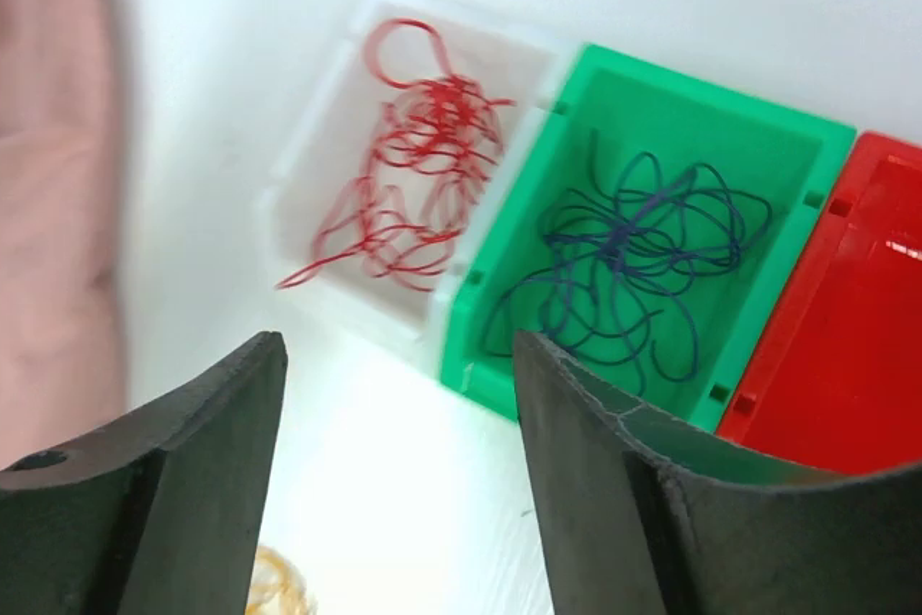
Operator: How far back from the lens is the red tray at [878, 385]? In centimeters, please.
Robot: about 29.9cm
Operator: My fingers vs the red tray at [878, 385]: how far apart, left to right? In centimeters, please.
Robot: right by 23.3cm
